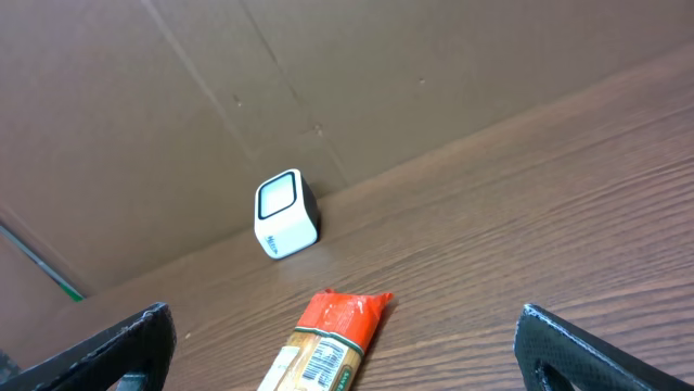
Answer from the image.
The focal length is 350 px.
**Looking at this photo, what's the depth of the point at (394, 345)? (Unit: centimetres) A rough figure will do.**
31 centimetres

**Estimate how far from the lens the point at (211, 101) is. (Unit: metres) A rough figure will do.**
0.63 metres

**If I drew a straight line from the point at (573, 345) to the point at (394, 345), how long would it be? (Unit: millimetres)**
264 millimetres

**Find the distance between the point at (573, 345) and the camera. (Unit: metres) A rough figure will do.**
0.07 metres

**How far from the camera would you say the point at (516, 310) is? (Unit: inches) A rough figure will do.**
11 inches

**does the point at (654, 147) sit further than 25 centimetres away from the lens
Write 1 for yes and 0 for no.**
1

